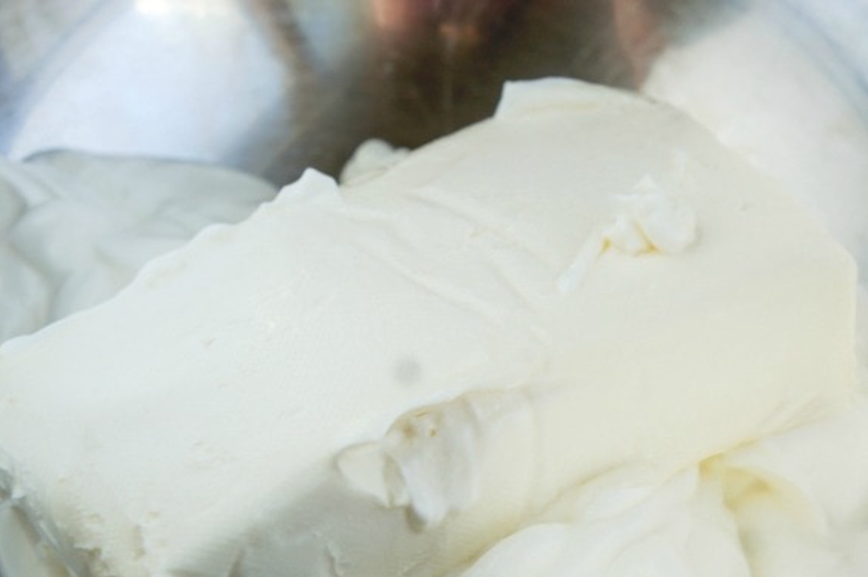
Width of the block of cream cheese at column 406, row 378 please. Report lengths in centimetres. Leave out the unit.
5.0
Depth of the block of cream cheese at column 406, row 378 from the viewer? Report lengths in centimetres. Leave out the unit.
22.7
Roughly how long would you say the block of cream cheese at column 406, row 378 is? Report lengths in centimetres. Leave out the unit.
10.5
